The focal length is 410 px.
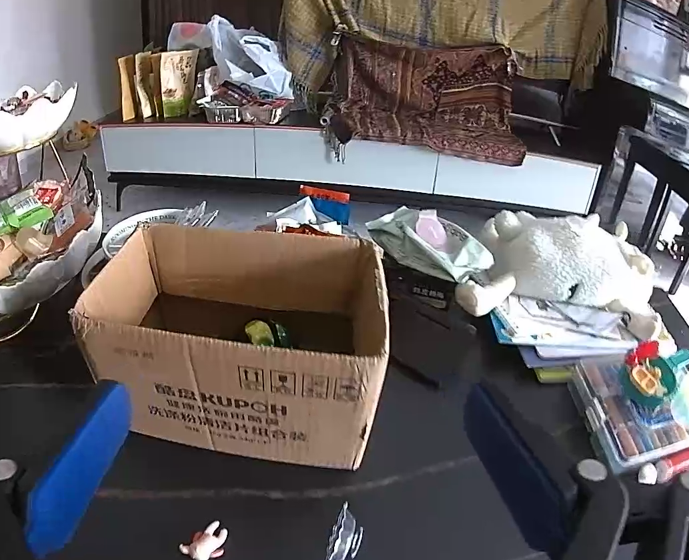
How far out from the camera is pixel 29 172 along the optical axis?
1903 mm

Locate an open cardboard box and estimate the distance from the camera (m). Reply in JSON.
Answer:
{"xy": [243, 400], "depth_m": 0.285}

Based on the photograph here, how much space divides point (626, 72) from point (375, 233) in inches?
59.73

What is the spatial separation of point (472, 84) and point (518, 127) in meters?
0.272

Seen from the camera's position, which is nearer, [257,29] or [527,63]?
[527,63]

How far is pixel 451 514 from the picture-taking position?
1.022ft

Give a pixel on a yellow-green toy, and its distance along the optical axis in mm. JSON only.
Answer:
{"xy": [267, 334], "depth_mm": 388}

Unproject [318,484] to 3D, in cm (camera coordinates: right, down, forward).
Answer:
(-1.9, 18.1, 33.1)

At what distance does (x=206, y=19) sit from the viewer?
1.429m

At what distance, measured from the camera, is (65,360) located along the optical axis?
1.314 ft

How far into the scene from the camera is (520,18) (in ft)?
3.979

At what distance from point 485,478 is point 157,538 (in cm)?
29.6

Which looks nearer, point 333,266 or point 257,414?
point 257,414

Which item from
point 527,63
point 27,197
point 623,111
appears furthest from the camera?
point 527,63

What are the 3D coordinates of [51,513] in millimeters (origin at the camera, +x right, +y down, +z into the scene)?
(-58, 50, 58)

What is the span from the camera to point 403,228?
1.628 ft

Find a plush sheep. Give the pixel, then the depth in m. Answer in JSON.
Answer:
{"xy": [570, 260], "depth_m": 0.472}

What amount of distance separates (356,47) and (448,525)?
4.882 ft

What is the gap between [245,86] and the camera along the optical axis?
4.387 feet

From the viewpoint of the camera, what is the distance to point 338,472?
0.343 meters

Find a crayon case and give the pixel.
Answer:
(637, 420)
